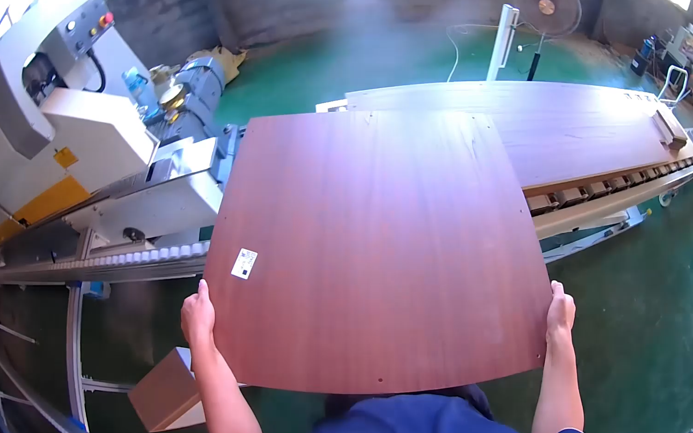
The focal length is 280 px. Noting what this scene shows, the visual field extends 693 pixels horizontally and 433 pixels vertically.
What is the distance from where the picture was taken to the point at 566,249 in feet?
4.452

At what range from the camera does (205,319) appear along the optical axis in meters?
0.453

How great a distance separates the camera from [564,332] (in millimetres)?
363

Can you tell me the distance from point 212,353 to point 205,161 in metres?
0.905

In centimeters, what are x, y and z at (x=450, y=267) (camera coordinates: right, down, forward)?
(19.9, 10.1, 51.7)

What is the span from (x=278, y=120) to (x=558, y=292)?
0.816 m

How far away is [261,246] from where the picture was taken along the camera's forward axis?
572 millimetres

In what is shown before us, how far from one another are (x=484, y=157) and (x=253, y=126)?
25.74 inches

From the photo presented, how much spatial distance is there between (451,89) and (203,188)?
36.39 inches

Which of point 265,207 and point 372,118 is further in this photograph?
point 372,118

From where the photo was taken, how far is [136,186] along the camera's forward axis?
0.772 m

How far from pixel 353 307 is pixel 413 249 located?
0.162 meters

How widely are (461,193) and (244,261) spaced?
19.50 inches

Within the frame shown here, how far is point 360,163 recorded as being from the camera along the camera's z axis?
671 mm

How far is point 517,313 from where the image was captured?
452 millimetres

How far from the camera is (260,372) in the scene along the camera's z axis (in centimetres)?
44.0

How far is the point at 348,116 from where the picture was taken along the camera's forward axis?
2.497 feet

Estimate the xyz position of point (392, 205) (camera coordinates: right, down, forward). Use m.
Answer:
(0.098, -0.023, 0.603)

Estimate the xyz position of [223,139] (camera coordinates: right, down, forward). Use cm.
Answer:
(-59.0, -35.6, 122.5)
